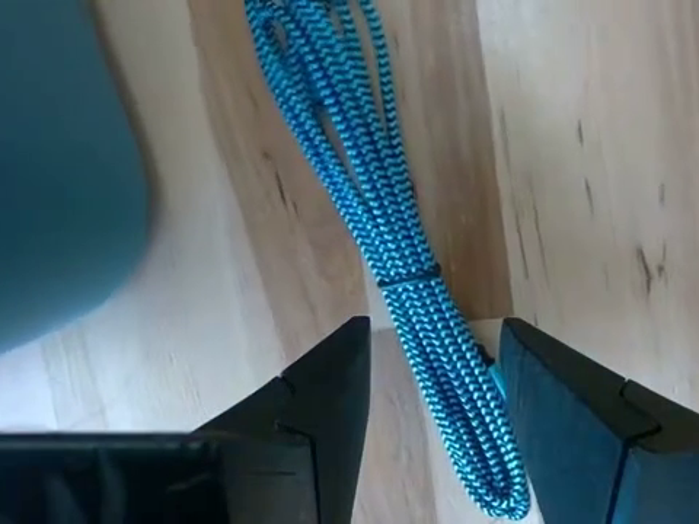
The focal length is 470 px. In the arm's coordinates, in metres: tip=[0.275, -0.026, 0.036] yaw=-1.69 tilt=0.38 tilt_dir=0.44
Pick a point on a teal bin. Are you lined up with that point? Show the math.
Teal bin: at (35, 195)
Going straight down, the gripper lands at: (447, 332)
Offset right in the picture ≈ -0.091 m
Offset up in the picture ≈ 0.036 m
Picture right, in the arm's axes = (cos(yaw), sin(yaw)) = (cos(-1.69), sin(-1.69)) = (-0.119, -0.993)
Picture up, in the arm's axes = (-sin(yaw), cos(yaw)) = (0.993, -0.119)
Move = offset right × picture right + offset up × picture up = -0.091 × (-0.119, -0.993) + 0.036 × (0.993, -0.119) = (0.047, 0.086) m
Goal = tip + move = (0.275, -0.026) + (0.047, 0.086) = (0.322, 0.060) m
Length of the move = √(0.047² + 0.086²) = 0.098 m
Lined up (within 0.02 m)? 0.098 ≥ 0.02, so no
